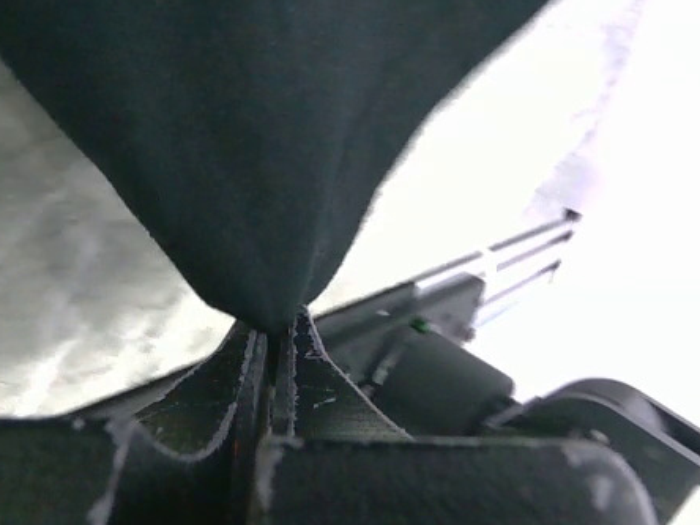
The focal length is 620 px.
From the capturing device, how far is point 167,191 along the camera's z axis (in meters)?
0.149

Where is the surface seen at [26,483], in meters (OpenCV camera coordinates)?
(-0.017, 0.012, 0.031)

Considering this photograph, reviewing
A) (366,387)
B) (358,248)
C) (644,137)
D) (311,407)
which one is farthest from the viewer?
(644,137)

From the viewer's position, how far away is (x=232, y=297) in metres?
0.142

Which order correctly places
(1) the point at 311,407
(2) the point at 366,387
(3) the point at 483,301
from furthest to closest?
(3) the point at 483,301, (2) the point at 366,387, (1) the point at 311,407

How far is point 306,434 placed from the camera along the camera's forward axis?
0.075 m

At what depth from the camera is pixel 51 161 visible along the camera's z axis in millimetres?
140

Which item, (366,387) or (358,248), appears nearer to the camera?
(358,248)

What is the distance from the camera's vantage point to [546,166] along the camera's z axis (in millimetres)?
432

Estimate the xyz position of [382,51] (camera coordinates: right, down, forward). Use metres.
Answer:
(0.010, -0.069, 0.200)

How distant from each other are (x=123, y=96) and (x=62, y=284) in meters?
0.054

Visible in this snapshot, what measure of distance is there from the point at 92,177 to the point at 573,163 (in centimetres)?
40.8

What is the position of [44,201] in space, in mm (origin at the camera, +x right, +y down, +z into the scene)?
(-74, -15, 143)

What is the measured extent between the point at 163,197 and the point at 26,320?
0.050 meters

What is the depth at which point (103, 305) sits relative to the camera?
0.173 m

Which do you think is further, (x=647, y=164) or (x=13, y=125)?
(x=647, y=164)

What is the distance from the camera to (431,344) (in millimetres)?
324

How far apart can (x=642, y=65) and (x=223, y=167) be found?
0.433 metres

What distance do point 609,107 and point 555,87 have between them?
13.8cm

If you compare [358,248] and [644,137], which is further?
[644,137]

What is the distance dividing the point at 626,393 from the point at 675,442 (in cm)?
3.8

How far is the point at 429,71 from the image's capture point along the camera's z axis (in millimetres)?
223

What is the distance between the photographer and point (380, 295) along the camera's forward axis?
316mm
